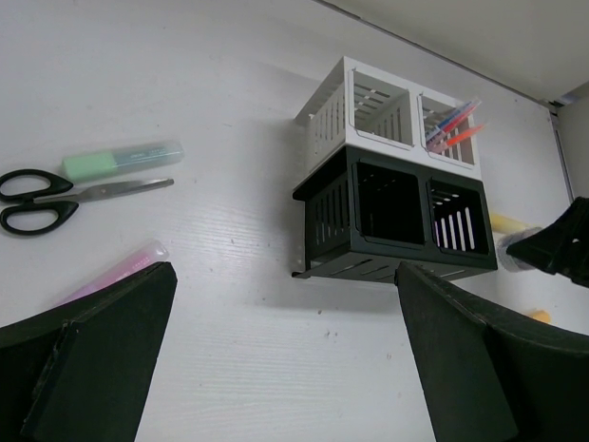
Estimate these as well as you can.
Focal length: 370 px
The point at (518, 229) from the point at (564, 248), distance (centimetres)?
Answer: 17.8
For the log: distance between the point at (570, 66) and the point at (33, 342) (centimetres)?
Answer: 94.8
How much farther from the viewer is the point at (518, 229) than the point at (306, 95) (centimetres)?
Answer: 8.6
